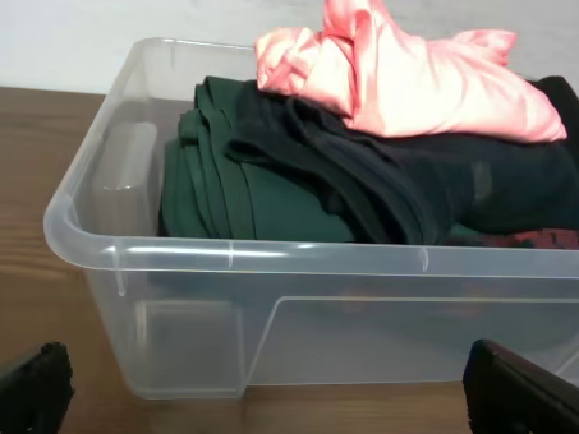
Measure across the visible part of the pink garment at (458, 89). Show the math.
True size ~ 19.1 cm
Edges: (275, 29), (563, 124)
Size in pixels = sqrt((563 - 275)**2 + (124 - 29)**2) = 303 px
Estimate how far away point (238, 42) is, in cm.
56.2
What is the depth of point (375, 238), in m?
0.194
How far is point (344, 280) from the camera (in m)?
0.176
